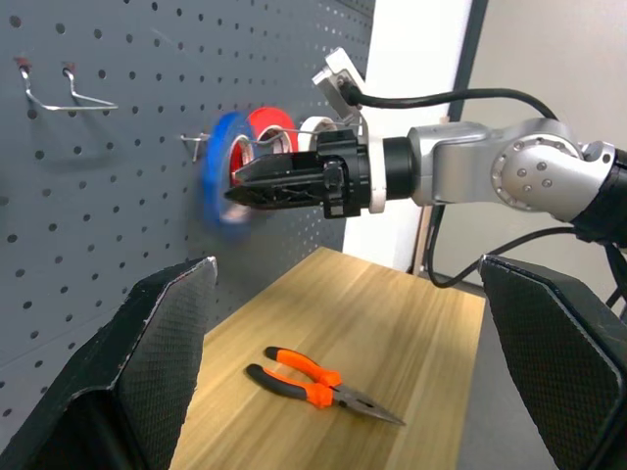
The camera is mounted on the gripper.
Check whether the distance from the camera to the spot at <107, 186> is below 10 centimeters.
no
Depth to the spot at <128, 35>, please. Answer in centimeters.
around 27.3 centimeters
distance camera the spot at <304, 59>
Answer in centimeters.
around 48.7 centimeters
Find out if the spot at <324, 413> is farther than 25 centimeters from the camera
yes
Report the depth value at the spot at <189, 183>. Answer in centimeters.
around 35.9 centimeters
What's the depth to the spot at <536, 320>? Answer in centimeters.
around 7.5 centimeters
